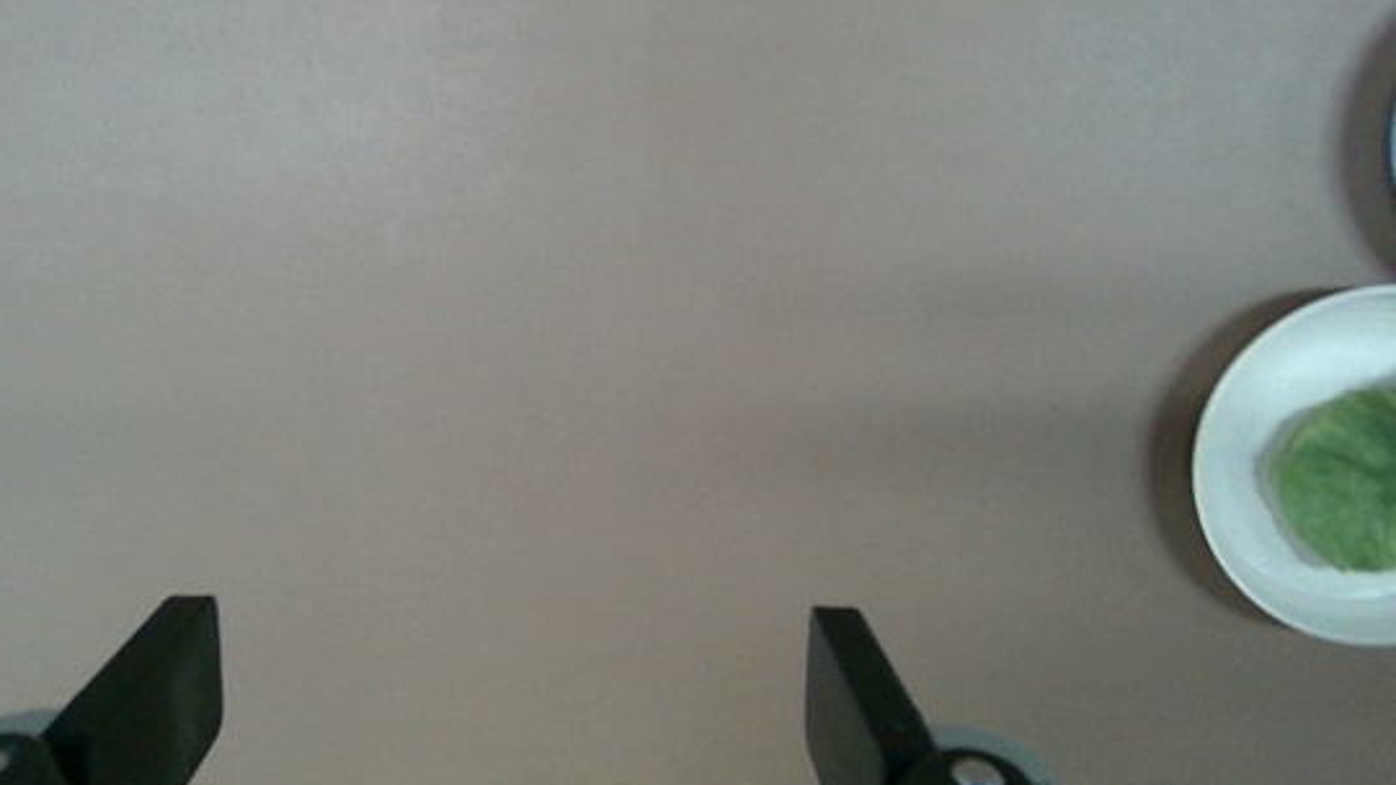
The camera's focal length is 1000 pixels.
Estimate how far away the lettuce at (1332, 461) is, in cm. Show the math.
True span ~ 9.2 cm
Edge pixels: (1332, 401), (1332, 566)
Span in pixels = 566 - 401 = 165 px
Distance = focal length * true span / span in pixels = 1000 * 9.2 / 165 = 55.8 cm
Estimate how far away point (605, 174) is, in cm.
56.9
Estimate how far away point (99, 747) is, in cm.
11.5
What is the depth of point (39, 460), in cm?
61.2
